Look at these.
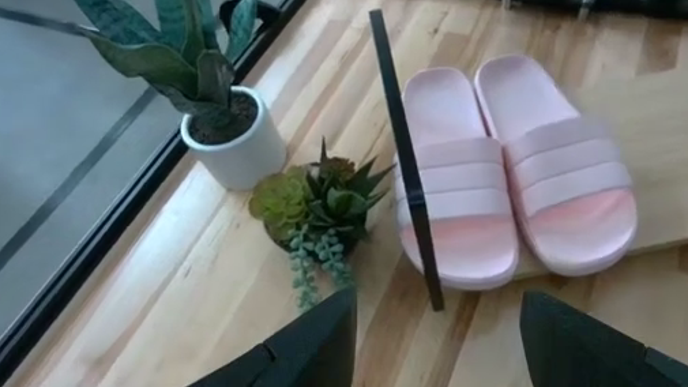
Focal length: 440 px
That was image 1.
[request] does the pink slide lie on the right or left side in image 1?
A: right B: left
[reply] A
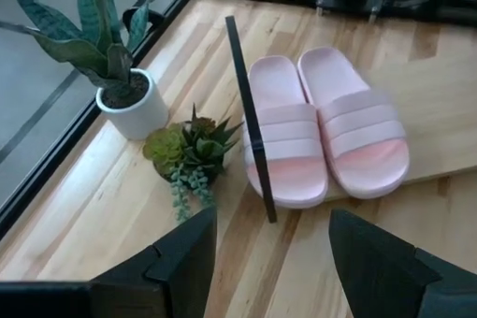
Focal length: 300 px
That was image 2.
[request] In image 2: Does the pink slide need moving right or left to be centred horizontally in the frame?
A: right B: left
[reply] B
